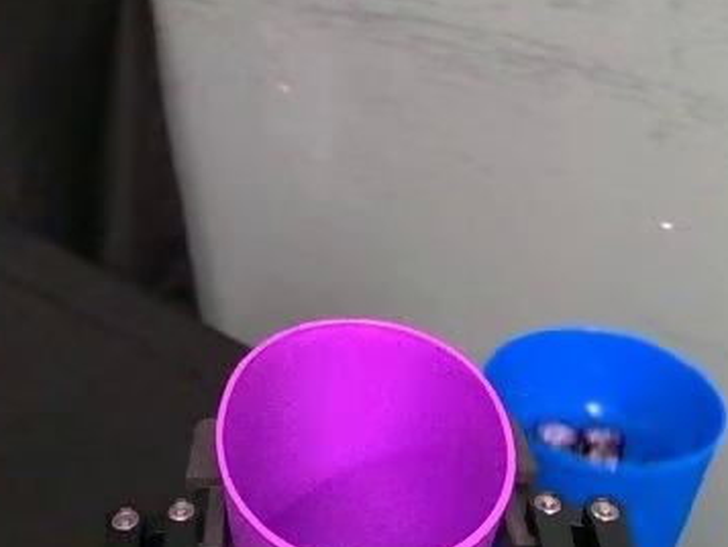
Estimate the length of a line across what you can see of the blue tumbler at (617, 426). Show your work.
Physical size ≈ 6.3 cm
Edges: (523, 337), (695, 500)
Size in the image = √((695 − 523)² + (500 − 337)²) = 237 px
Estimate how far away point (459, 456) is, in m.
0.158
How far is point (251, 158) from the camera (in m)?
0.921
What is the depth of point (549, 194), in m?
0.662
